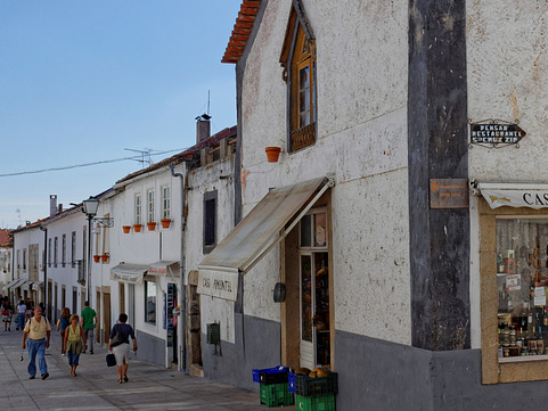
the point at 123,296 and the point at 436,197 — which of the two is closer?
the point at 436,197

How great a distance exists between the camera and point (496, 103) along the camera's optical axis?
313 inches

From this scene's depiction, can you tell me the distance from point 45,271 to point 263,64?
31.1 metres

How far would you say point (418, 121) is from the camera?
8.00m

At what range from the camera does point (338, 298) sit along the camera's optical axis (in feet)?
32.9

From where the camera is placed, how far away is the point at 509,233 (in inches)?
321

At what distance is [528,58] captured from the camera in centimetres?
809

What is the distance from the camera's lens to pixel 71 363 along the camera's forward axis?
18.3 m

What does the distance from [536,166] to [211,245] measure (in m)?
9.73

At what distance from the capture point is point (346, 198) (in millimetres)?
9924

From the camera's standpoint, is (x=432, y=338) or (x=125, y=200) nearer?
(x=432, y=338)

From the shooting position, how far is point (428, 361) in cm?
767

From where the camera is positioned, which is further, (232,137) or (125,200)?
(125,200)

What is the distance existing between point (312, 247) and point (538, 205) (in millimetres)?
4396

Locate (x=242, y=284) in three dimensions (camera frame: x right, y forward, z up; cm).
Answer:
(-62, 1411, -152)

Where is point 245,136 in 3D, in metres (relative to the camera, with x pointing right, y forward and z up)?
(-0.56, 14.38, 1.38)

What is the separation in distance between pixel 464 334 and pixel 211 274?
454 cm

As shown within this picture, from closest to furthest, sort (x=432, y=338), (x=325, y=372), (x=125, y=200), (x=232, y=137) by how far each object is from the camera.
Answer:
1. (x=432, y=338)
2. (x=325, y=372)
3. (x=232, y=137)
4. (x=125, y=200)

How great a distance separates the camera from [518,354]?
804 centimetres

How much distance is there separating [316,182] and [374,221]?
5.69 feet

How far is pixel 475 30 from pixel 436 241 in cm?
241

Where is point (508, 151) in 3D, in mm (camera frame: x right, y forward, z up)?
(2602, 7934, 593)

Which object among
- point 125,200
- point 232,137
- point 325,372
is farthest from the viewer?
point 125,200
